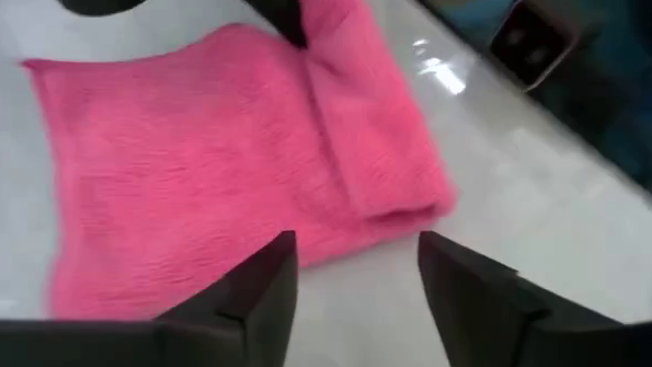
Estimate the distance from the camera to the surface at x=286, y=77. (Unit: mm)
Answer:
202 millimeters
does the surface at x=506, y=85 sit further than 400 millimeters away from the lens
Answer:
no
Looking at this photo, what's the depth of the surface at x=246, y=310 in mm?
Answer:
60 millimeters
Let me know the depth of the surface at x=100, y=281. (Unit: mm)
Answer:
143 millimeters
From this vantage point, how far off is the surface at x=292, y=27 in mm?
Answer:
213 millimeters
